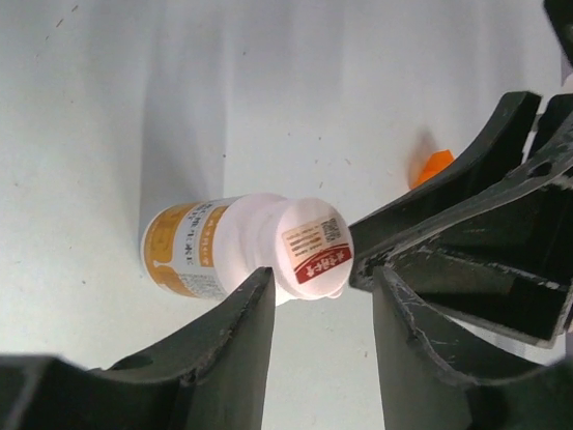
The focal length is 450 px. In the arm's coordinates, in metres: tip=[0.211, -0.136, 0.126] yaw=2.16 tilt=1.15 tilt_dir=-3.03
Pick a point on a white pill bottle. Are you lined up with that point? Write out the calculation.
White pill bottle: at (209, 240)
Spot straight below the gripper: (290, 275)
Gap right in the image: about -0.009 m
Gap up in the image: about 0.013 m
Image right, in the arm's axes = (cos(yaw), sin(yaw)) = (cos(2.16), sin(2.16)) = (-0.556, 0.831)
Image up, in the arm's axes = (-sin(yaw), cos(yaw)) = (-0.831, -0.556)
Move = gap right * image right + gap up * image up = -0.009 * (-0.556, 0.831) + 0.013 * (-0.831, -0.556) = (-0.006, -0.015) m
New position = tip + move = (0.211, -0.136) + (-0.006, -0.015) = (0.205, -0.151) m
Distance to move = sqrt((-0.006)^2 + (-0.015)^2) = 0.016 m
Lined up (within 0.02 m)? 0.016 < 0.02, so yes
